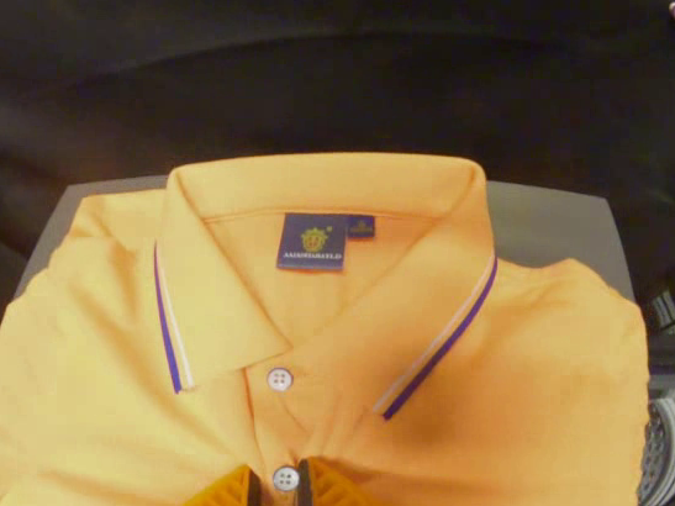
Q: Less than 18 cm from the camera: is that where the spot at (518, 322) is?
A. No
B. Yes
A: B
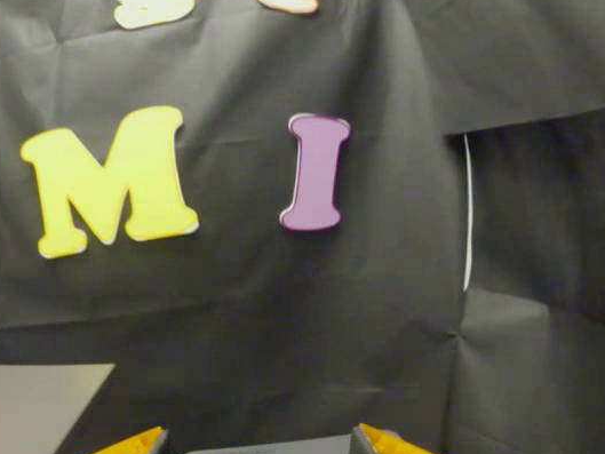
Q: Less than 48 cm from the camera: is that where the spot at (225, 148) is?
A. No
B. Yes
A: A
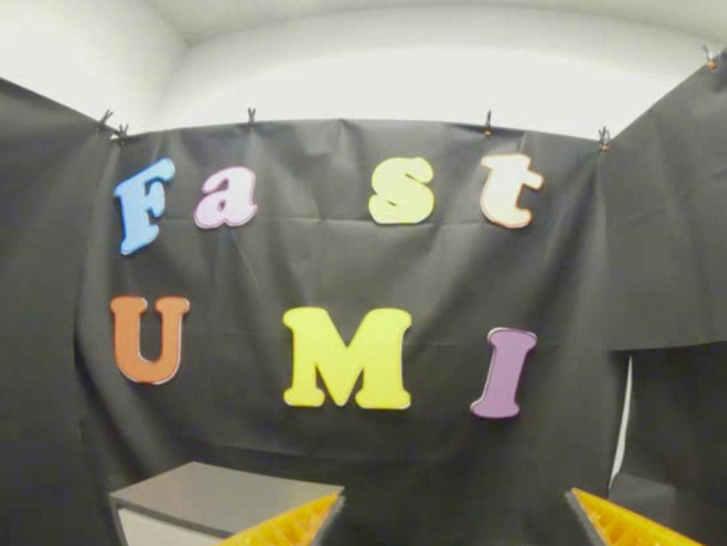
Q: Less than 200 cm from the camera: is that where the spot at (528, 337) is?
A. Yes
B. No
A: A
